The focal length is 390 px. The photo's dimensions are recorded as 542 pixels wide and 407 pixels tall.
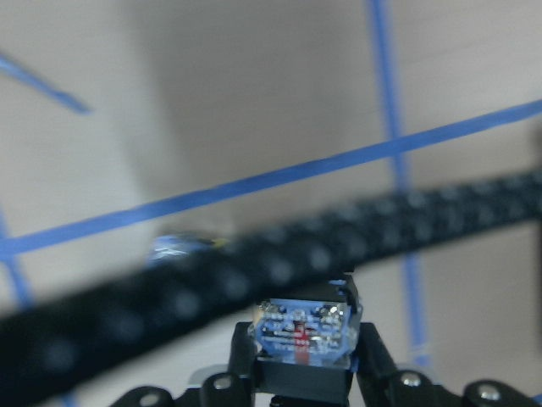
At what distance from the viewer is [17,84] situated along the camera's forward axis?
8.49 inches

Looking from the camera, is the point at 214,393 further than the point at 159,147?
No

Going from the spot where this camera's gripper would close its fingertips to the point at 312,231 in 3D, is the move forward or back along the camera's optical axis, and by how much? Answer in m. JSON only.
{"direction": "forward", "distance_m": 0.026}

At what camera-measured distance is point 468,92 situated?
0.259 m

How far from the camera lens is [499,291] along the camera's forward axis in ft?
0.966

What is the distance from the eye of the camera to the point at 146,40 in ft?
0.725

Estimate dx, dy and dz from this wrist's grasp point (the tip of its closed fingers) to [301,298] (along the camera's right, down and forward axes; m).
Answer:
(-0.002, -0.024, -0.019)

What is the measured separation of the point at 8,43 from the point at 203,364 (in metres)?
0.229

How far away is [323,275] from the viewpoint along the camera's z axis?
0.530ft

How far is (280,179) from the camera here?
9.93 inches

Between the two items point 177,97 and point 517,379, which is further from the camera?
point 517,379

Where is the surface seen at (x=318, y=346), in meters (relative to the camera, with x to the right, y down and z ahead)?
(0.016, 0.050, 0.139)

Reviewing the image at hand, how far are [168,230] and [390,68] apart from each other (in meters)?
0.173

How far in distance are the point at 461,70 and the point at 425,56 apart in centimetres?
2.8

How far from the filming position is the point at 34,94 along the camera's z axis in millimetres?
218

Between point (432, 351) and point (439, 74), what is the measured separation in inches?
8.00

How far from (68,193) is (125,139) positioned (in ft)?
0.156

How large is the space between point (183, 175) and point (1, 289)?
0.132 m

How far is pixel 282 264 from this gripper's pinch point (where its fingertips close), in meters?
0.034

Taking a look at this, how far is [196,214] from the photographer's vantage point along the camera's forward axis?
0.816 ft

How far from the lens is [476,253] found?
28.4 centimetres

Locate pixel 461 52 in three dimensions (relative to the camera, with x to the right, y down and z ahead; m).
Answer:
(0.121, -0.098, 0.252)

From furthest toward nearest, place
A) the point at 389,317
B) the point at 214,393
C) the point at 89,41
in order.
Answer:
1. the point at 389,317
2. the point at 89,41
3. the point at 214,393

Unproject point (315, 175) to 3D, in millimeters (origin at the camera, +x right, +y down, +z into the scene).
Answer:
(27, -19, 255)

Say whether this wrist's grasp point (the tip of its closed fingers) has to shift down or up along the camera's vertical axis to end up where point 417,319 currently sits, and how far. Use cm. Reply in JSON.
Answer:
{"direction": "down", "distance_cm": 2.8}

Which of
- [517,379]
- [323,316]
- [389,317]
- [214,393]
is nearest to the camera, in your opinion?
[214,393]
